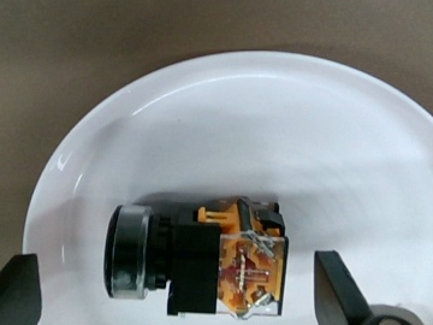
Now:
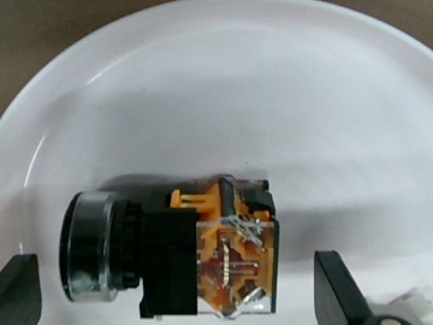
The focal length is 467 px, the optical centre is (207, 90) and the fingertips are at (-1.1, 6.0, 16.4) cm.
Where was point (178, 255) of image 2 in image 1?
[204, 261]
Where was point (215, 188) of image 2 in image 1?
[234, 207]
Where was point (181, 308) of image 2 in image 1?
[202, 307]
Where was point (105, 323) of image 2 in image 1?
[130, 322]
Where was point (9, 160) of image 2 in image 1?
[61, 177]
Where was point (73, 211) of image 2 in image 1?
[117, 221]
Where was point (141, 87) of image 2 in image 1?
[176, 119]
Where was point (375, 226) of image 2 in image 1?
[366, 245]
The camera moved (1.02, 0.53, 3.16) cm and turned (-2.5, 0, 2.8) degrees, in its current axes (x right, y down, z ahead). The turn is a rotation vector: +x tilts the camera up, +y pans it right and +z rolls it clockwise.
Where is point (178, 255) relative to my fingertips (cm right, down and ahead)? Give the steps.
In image 1: (204, 261)
Lens distortion: small
With the camera's turn undone = (204, 261) rotated by (2.5, 0, -2.8) degrees = (212, 238)
Disparity in x = 212 - 178 = 34 px
Pixels from centre = 212 - 207 = 5 px
Depth = (focal length * move right - pixels from centre * move ahead) / disparity = (467 * 1.02 - 5 * 3.16) / 34 = (476.34 - 15.8) / 34 = 460.54 / 34 = 13.5 cm
Right of the camera = (x - centre x) * depth / focal length = (178 - 207) * 13.5 / 467 = -0.8 cm
Down from the camera = (y - centre y) * depth / focal length = (255 - 90) * 13.5 / 467 = 4.8 cm
From the fingertips = (right, down, depth) - fingertips = (-0.8, 4.8, 13.5) - (-1.1, 6.0, 16.4) = (0.3, -1.2, -2.9) cm
Between the fingers? maybe
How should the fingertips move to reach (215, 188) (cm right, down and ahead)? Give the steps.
In image 1: (234, 207)
Lens distortion: small
With the camera's turn undone = (234, 207) rotated by (2.5, 0, -2.8) degrees = (239, 184)
Disparity in x = 239 - 215 = 24 px
Pixels from centre = 239 - 207 = 32 px
Depth = (focal length * move right - pixels from centre * move ahead) / disparity = (467 * 1.02 - 32 * 3.16) / 24 = (476.34 - 101.12) / 24 = 375.22 / 24 = 15.6 cm
Right of the camera = (x - centre x) * depth / focal length = (215 - 207) * 15.6 / 467 = 0.3 cm
Down from the camera = (y - centre y) * depth / focal length = (188 - 90) * 15.6 / 467 = 3.3 cm
From the fingertips = (right, down, depth) - fingertips = (0.3, 3.3, 15.6) - (-1.1, 6.0, 16.4) = (1.4, -2.7, -0.8) cm
Between the fingers? no
